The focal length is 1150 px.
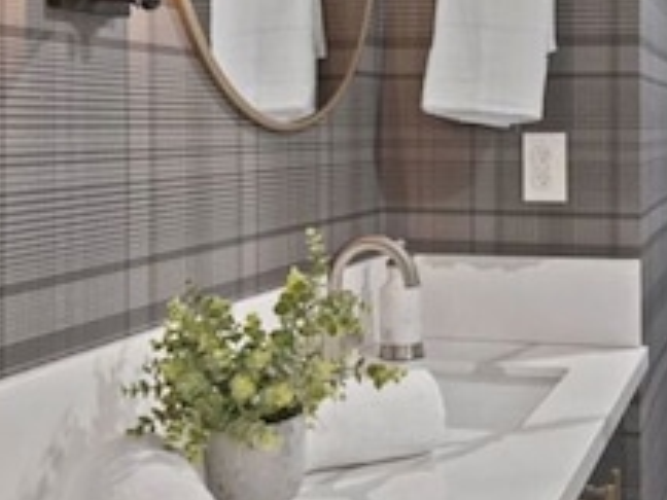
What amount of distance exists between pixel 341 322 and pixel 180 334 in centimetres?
19

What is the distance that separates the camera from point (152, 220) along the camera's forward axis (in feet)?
4.88

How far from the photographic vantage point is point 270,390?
1.23 meters

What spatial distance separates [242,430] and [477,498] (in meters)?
0.28

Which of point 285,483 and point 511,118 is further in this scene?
point 511,118

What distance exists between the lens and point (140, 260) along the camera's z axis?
147 centimetres

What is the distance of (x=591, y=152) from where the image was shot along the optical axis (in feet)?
6.77

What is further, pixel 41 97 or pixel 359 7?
pixel 359 7

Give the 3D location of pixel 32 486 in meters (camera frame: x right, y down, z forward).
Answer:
(-0.30, 0.23, 1.27)

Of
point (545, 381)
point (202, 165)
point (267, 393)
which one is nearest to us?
point (267, 393)

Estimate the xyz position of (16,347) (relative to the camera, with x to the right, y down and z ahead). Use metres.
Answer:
(-0.31, 0.09, 1.26)

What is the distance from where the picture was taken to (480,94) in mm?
2028

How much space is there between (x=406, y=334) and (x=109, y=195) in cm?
61

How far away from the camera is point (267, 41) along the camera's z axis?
172 centimetres

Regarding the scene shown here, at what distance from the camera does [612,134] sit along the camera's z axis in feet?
6.73

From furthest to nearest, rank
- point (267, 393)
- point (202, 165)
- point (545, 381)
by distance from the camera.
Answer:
point (545, 381) > point (202, 165) > point (267, 393)

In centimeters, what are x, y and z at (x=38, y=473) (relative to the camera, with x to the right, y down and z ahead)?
(-29, 22, 128)

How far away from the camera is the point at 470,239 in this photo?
216cm

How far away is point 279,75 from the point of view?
177cm

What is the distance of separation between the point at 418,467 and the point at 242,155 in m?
0.52

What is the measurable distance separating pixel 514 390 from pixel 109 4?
912mm

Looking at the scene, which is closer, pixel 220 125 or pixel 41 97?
pixel 41 97

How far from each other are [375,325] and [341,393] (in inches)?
19.0
